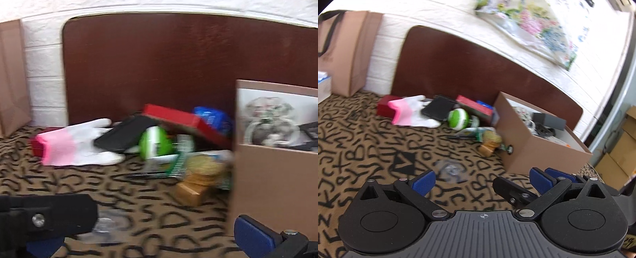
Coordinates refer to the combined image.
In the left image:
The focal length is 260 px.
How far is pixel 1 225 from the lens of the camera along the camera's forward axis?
0.212 ft

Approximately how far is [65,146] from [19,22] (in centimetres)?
35.5

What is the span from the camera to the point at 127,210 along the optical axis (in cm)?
31.1

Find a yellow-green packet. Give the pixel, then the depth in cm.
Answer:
(205, 167), 32.9 cm

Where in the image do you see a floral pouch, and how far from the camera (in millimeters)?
(266, 107), 336 millimeters

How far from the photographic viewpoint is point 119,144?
431 millimetres

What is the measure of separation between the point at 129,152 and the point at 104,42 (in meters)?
0.235

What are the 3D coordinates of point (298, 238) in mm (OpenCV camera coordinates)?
(52, 39, 80)

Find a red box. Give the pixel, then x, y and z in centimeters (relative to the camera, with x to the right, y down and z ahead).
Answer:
(179, 118), at (2.9, -1.5, 37.6)

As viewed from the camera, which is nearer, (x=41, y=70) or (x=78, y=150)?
(x=78, y=150)

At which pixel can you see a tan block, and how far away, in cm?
(191, 191), 31.7 cm

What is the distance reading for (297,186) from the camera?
225mm

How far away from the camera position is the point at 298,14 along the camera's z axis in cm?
42.6

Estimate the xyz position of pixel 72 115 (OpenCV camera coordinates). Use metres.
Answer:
(-0.199, -0.033, 0.582)

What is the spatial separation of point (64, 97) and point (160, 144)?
1.019 ft

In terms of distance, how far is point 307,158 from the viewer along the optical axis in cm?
21.1

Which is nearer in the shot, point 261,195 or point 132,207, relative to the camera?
point 261,195

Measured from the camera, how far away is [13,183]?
35.8cm

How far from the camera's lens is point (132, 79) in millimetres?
521

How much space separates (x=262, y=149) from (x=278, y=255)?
0.164 meters

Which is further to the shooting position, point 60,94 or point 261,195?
point 60,94

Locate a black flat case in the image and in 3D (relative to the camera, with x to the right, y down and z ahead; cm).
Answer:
(121, 136), at (-6.5, 1.2, 45.4)
